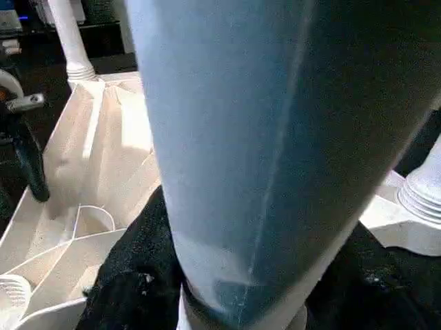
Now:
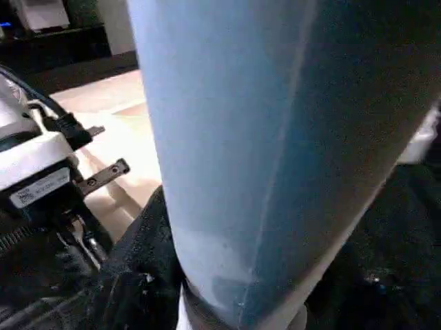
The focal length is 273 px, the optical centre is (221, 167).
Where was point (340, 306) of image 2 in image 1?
on the gripper
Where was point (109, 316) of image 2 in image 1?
on the gripper
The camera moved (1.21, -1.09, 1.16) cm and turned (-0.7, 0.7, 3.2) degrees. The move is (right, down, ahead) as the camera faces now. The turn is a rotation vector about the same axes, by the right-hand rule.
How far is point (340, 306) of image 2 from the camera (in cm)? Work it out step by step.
Match in image 1: it moves with the camera, so can't triangulate
Estimated depth ≈ 7.6 cm
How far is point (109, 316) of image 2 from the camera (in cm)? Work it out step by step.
Match in image 1: it moves with the camera, so can't triangulate
Estimated depth ≈ 6.1 cm
